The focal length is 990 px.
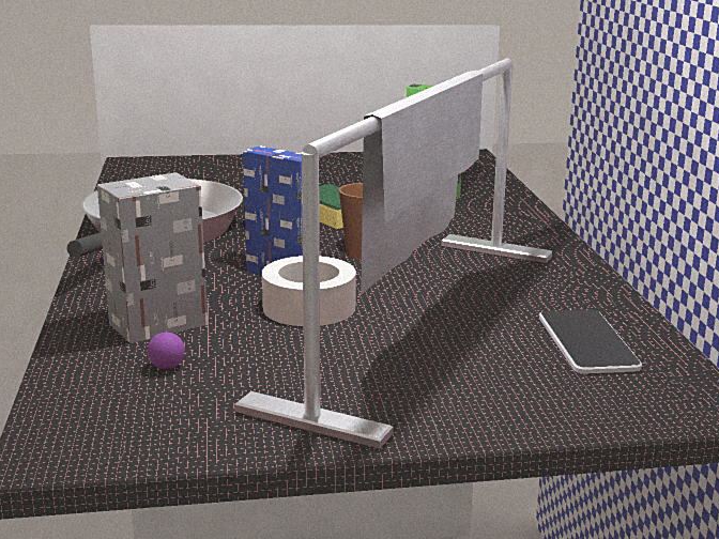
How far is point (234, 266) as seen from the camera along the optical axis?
4.541 feet

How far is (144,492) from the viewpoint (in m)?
0.890

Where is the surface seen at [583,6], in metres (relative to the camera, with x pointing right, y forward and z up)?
(0.444, 1.954, 0.520)

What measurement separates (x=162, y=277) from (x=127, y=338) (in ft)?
0.267

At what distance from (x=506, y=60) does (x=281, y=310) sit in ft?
1.517

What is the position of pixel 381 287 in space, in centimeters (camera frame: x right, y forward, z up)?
(2.9, 131.8, -2.3)

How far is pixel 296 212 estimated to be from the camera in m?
1.286

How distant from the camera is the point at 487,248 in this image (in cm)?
143.6

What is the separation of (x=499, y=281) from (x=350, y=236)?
0.728 ft

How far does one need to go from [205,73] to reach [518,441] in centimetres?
117.9

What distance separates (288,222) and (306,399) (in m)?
0.386

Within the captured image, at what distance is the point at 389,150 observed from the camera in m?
1.010

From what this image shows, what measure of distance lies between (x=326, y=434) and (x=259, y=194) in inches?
17.74

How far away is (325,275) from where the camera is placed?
1.271 meters

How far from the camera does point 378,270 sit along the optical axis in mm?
1093

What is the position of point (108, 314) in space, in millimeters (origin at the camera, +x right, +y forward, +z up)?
(-299, 1194, -54)

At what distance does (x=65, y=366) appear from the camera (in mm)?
1095

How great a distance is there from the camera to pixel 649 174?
1.680 meters
